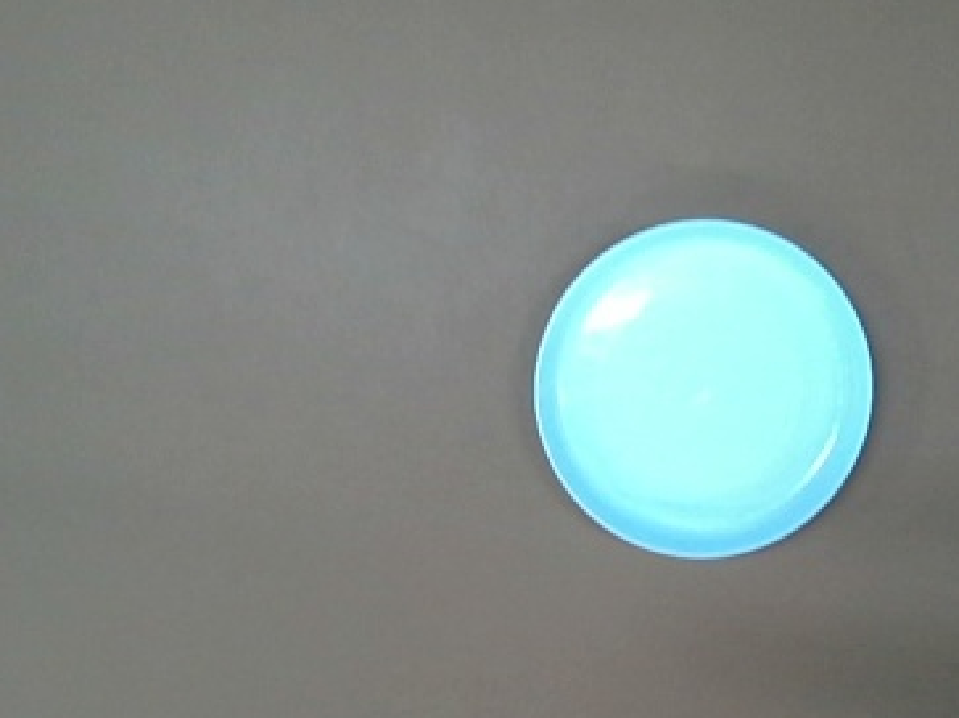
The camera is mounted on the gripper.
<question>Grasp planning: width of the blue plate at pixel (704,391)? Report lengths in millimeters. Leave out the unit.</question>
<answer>188</answer>
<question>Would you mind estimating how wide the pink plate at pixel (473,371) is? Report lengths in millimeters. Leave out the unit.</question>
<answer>Not in view</answer>
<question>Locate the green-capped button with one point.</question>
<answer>Not in the image</answer>
